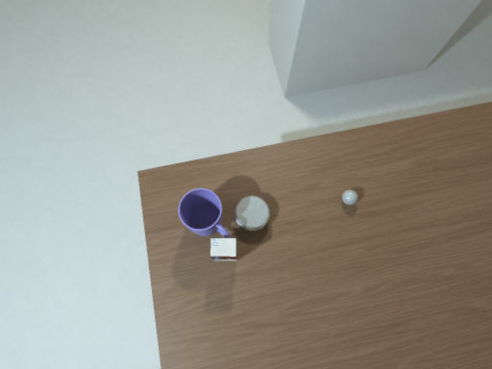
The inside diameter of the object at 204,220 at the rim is 89 millimeters.
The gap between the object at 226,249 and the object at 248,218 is 40 millimeters.
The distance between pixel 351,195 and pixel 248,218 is 260 millimeters.
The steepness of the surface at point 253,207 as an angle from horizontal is 0°.
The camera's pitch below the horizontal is 72°.
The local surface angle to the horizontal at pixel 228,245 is 0°.
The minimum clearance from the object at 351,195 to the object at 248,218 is 189 millimeters.
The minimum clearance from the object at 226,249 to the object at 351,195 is 287 millimeters.
